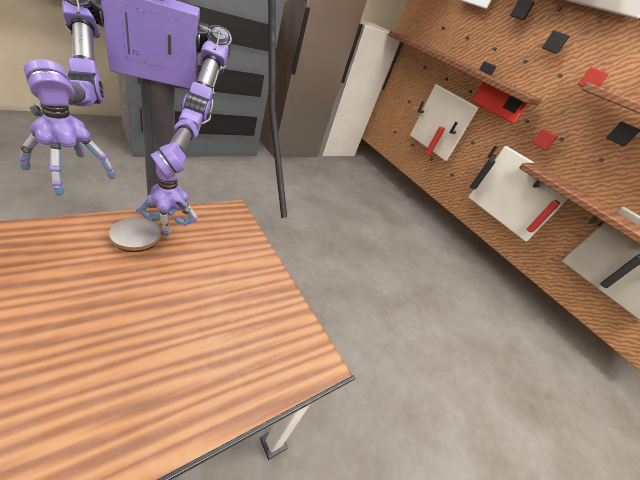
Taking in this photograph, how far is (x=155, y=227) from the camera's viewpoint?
1158mm

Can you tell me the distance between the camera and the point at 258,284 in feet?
3.756

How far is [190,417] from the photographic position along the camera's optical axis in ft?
2.538

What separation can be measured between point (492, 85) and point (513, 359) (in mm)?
2139

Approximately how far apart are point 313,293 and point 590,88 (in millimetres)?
2273

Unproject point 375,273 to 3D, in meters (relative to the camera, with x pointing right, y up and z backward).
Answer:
(0.462, -0.279, -2.590)

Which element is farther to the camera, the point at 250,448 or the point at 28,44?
the point at 28,44

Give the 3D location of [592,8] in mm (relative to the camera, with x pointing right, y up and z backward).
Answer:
(1889, 1605, -2156)

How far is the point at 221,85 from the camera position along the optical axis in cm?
275.5

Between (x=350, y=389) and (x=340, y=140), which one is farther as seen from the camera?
(x=340, y=140)

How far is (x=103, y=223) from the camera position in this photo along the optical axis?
3.750 ft

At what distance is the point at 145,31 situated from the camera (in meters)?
1.270

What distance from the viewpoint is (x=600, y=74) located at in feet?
6.898

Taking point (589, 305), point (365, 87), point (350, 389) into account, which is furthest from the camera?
point (365, 87)

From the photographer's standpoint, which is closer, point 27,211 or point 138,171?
point 27,211

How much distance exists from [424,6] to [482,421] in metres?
3.681

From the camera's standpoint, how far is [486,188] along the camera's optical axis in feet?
9.320

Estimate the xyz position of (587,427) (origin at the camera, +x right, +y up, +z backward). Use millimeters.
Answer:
(1778, -1246, -2067)

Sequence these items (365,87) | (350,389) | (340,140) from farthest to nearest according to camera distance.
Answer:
(340,140) → (365,87) → (350,389)

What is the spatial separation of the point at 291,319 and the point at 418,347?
140.5cm

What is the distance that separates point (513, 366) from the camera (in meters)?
2.275

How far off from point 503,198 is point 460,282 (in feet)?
2.722

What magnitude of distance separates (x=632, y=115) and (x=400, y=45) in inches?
87.60
